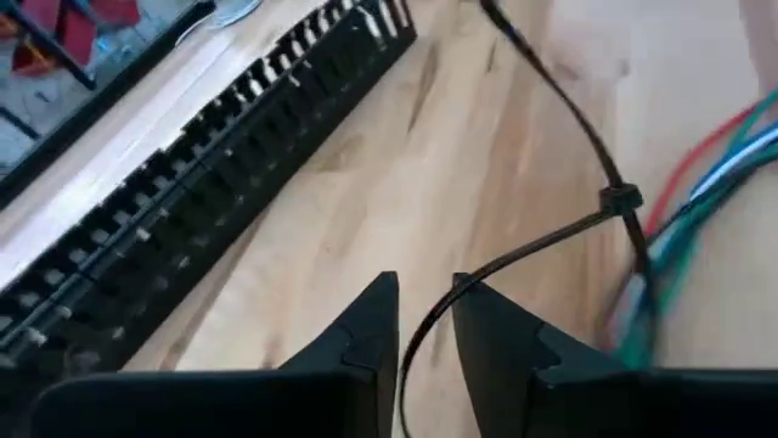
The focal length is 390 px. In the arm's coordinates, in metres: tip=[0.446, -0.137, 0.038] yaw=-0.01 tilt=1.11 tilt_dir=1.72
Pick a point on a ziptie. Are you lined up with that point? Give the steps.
Ziptie: at (535, 248)
Spot straight below the gripper: (457, 351)
Gap right in the image ≈ 0.035 m
Gap up in the image ≈ 0.031 m
Image right, in the arm's axes = (cos(yaw), sin(yaw)) = (cos(-0.01), sin(-0.01)) = (1.000, -0.010)
Image up, in the arm's axes = (-sin(yaw), cos(yaw)) = (0.010, 1.000)
Move = gap right × image right + gap up × image up = 0.035 × (1.000, -0.010) + 0.031 × (0.010, 1.000) = (0.035, 0.031) m
New position = tip + move = (0.446, -0.137) + (0.035, 0.031) = (0.481, -0.106) m
Distance to move = √(0.035² + 0.031²) = 0.047 m
Lined up (within 0.02 m)? 0.047 ≥ 0.02, so no
